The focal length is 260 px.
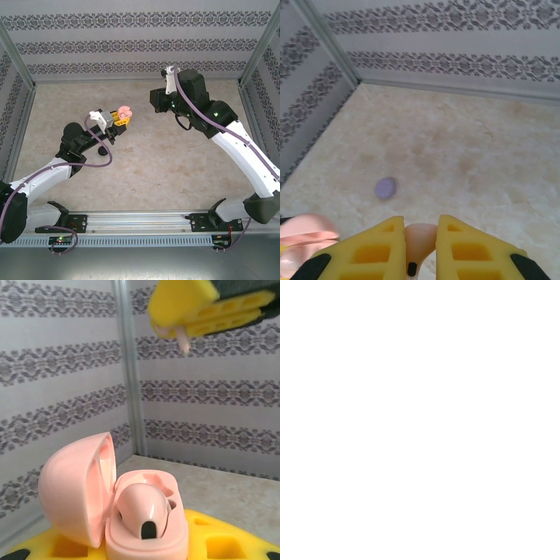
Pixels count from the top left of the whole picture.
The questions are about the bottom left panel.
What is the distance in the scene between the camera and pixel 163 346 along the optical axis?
785mm

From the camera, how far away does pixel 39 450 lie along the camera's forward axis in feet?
2.06

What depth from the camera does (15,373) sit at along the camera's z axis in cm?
56.6

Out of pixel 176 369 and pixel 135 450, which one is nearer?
pixel 176 369

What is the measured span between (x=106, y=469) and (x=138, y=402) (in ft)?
2.64

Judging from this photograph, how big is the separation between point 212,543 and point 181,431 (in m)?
0.78

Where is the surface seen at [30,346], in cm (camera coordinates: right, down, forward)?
(-24.2, -16.2, 59.0)

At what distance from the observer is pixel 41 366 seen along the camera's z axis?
0.62 m

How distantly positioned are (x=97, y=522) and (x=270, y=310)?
0.15m

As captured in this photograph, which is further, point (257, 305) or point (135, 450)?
point (135, 450)

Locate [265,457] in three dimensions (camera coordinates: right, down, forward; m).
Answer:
(0.342, 0.102, 0.709)

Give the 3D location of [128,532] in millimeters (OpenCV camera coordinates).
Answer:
(-3, 26, 60)

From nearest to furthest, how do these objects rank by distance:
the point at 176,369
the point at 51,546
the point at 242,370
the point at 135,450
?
the point at 51,546 → the point at 242,370 → the point at 176,369 → the point at 135,450

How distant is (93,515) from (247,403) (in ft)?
2.30

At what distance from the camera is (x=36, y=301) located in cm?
59.3

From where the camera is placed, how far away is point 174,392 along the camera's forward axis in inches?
31.97

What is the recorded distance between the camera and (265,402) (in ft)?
2.20

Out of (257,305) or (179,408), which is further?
(179,408)

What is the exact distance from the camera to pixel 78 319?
0.69m

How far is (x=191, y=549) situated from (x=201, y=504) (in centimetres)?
56.2

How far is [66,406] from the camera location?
0.69m

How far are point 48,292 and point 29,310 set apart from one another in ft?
0.24

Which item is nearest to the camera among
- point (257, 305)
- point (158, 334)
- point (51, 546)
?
point (51, 546)
